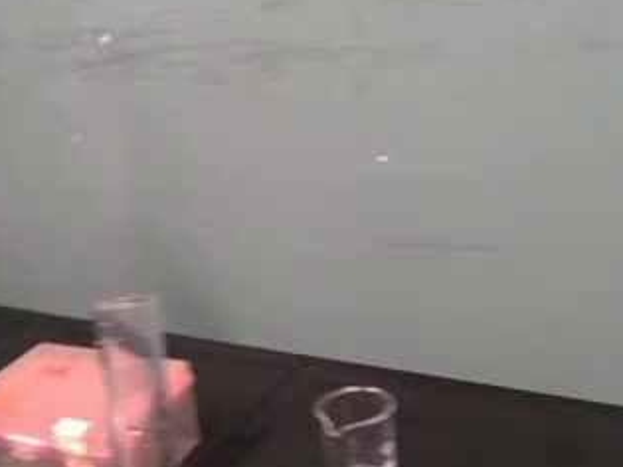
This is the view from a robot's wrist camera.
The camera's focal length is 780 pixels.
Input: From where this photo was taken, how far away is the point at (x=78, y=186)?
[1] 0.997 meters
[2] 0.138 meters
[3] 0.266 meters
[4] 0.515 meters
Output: [1] 0.997 meters
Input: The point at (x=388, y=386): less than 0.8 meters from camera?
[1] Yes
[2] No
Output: [1] Yes
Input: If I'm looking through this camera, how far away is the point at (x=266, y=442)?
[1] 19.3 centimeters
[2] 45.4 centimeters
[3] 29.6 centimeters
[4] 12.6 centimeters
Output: [2] 45.4 centimeters
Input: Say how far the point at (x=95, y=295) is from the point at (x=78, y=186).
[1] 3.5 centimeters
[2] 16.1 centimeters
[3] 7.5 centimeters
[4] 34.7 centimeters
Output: [2] 16.1 centimeters
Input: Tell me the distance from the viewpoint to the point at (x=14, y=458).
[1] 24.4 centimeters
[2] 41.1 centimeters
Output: [2] 41.1 centimeters
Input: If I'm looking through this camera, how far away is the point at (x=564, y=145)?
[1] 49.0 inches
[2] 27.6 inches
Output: [2] 27.6 inches
